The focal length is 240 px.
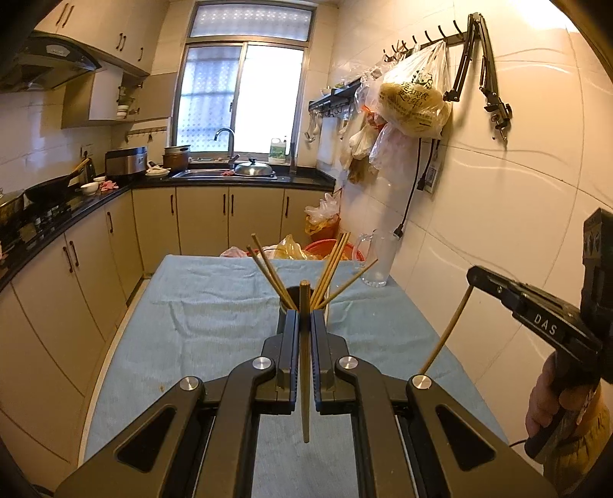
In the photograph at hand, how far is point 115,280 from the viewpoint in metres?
1.105

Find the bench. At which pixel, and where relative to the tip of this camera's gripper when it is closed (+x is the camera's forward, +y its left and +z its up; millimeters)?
[214, 317], offset (328, 189, -97)

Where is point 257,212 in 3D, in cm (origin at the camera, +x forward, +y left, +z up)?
(155.1, 32.1, 28.9)

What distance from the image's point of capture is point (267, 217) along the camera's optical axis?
5.188ft

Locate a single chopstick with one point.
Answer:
(304, 367)

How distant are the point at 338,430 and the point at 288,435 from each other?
7.6 cm

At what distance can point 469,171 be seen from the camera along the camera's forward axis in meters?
0.514

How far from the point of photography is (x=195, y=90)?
156.5 cm

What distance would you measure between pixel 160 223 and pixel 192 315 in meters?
1.292

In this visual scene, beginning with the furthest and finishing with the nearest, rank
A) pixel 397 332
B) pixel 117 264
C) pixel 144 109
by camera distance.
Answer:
pixel 144 109
pixel 117 264
pixel 397 332

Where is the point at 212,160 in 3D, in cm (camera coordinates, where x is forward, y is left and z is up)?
(183.8, 81.1, 83.3)

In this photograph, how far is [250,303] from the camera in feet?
1.712

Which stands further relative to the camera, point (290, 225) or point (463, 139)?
point (290, 225)

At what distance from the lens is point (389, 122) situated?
0.646m

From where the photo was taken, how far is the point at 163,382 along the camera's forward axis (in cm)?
29.5

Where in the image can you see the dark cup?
(285, 320)

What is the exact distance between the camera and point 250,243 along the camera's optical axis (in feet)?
5.394

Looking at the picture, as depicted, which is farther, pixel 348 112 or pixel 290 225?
pixel 290 225

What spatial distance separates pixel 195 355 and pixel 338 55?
2.100 meters

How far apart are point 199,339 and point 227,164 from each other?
1.734 metres
